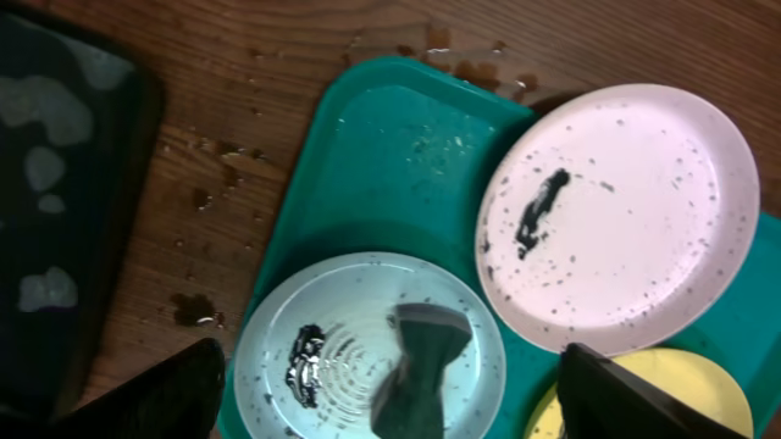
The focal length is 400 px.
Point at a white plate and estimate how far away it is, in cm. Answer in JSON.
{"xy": [630, 267], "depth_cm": 28.4}
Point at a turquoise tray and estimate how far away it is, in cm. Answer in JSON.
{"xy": [413, 133], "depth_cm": 26.2}
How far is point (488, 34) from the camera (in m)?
0.257
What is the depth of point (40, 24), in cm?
22.9
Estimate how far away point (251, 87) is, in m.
0.251
